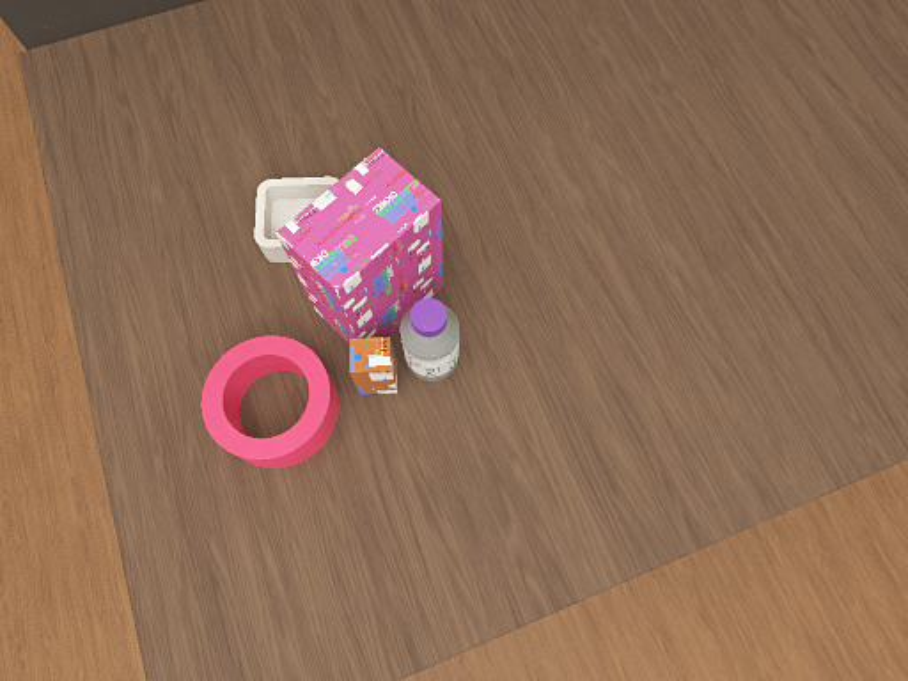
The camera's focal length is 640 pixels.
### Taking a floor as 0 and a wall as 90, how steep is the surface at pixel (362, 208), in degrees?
0 deg

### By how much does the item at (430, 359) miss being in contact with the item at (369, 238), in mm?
18 mm

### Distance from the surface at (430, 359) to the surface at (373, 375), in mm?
51 mm

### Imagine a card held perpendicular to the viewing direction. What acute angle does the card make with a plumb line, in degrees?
70 deg

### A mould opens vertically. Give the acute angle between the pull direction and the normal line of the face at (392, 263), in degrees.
90 deg

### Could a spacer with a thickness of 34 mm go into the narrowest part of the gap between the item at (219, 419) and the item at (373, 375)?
no

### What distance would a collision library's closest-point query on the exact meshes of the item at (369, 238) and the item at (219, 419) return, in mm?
34 mm

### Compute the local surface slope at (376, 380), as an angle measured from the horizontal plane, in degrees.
90 deg

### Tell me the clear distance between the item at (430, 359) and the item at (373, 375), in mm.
9 mm

